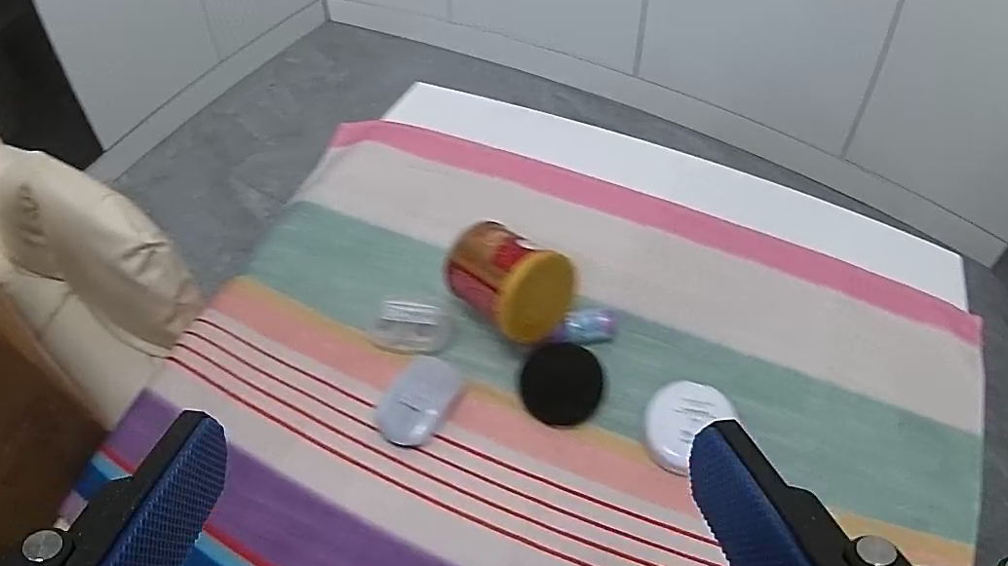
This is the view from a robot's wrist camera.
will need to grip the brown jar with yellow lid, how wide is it 5.0 centimetres.
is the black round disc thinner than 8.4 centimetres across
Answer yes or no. Yes.
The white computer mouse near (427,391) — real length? 5.8 centimetres.
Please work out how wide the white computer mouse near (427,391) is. 3.8 centimetres.
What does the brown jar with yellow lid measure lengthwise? 7.8 centimetres.
